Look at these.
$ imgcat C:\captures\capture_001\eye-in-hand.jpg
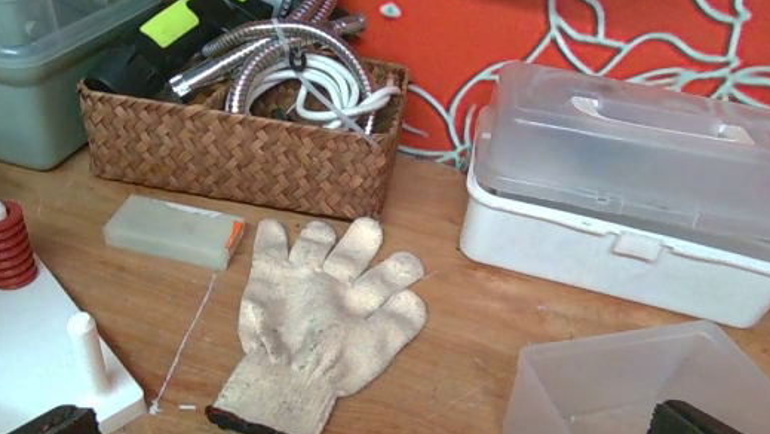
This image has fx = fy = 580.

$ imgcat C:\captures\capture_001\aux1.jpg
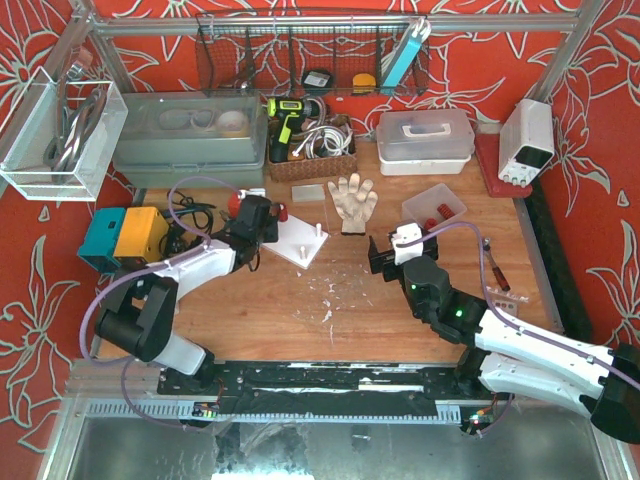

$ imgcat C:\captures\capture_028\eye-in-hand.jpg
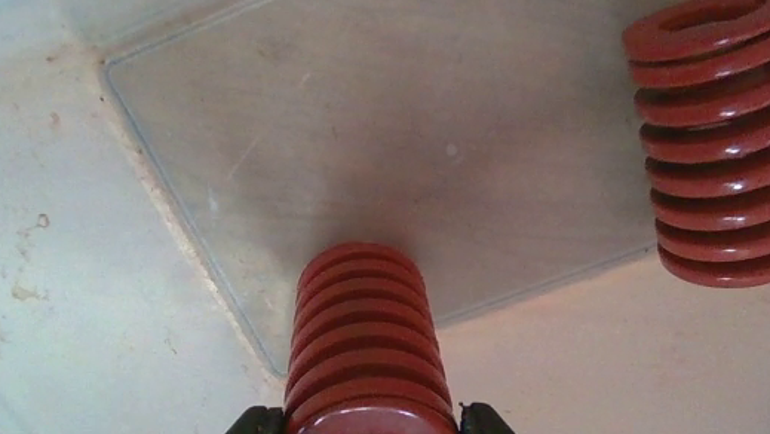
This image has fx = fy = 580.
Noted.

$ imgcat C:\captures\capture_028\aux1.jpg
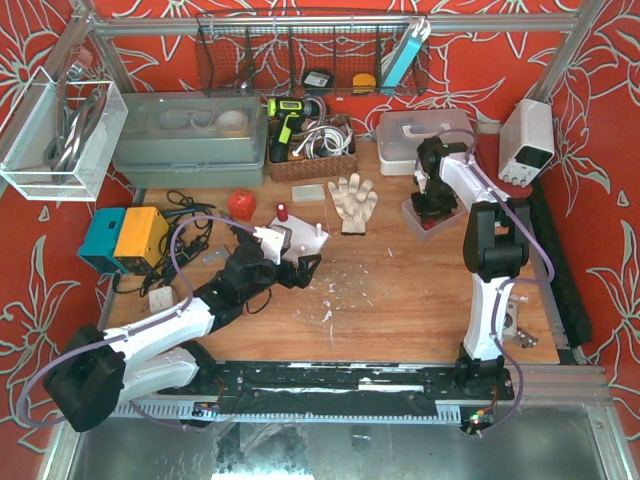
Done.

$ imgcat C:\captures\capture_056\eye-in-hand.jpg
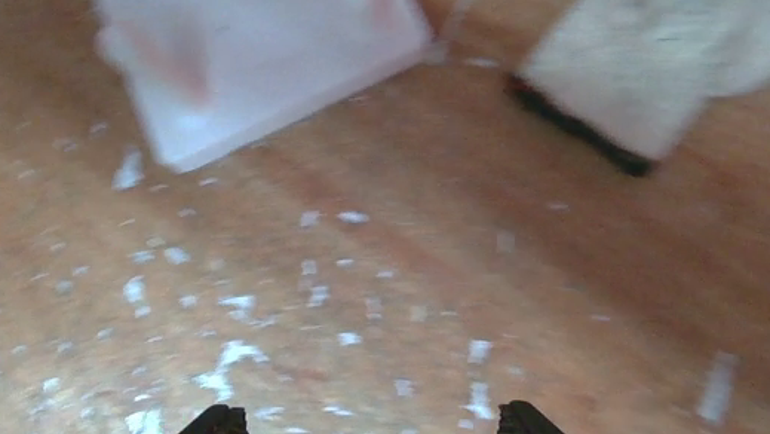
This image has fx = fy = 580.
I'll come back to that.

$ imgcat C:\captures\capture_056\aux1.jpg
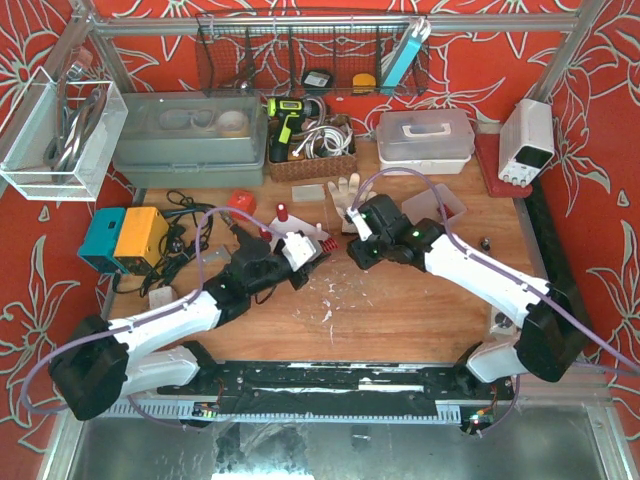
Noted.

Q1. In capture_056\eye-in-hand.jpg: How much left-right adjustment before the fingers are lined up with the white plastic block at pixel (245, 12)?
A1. Left by 55 mm.

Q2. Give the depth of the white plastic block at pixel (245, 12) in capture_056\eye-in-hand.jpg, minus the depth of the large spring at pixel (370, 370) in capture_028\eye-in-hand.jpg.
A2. 148 mm.

